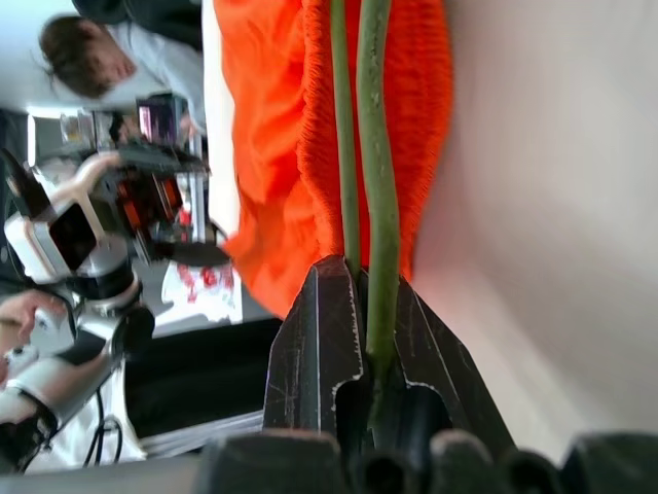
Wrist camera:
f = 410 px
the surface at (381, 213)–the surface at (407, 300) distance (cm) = 1.7
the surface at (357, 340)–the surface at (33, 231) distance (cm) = 25.2
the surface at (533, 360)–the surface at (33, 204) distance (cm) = 28.4
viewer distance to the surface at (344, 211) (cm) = 8.6
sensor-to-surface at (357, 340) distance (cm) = 6.3
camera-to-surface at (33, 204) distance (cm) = 25.1
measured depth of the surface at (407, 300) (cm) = 7.2
